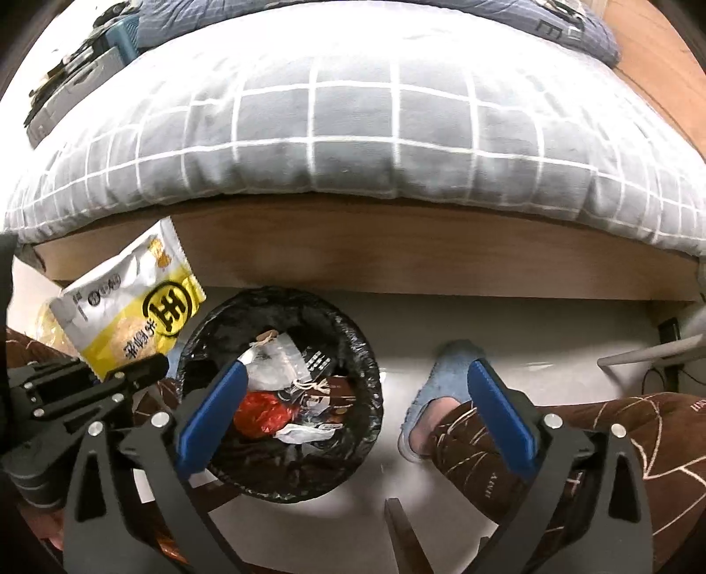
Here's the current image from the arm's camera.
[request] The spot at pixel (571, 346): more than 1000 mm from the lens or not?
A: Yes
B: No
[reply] B
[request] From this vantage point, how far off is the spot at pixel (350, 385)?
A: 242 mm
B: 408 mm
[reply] B
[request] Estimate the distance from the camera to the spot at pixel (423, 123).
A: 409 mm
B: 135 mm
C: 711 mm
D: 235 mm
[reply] B
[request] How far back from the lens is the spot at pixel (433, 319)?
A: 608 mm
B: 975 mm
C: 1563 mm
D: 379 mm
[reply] A
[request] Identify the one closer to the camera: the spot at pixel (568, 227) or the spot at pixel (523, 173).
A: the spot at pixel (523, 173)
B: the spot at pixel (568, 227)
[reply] A
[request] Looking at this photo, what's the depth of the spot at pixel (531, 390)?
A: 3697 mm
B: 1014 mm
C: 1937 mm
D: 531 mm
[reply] D
